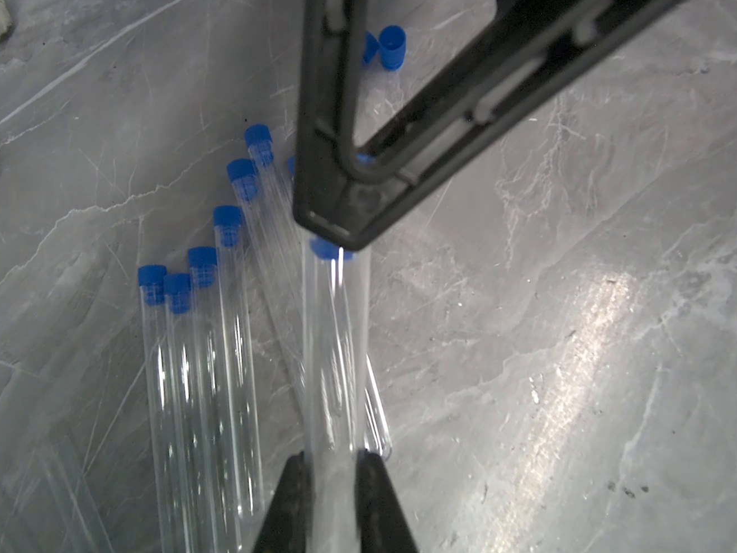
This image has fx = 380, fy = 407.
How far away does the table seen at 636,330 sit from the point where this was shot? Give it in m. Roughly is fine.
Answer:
0.19 metres
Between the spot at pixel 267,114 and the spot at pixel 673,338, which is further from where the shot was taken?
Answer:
the spot at pixel 267,114
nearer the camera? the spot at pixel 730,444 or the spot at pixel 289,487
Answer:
the spot at pixel 289,487
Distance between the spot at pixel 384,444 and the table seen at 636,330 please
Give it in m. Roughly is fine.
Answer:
0.14 metres
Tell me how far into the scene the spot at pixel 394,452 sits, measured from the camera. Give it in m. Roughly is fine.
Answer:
0.20 metres
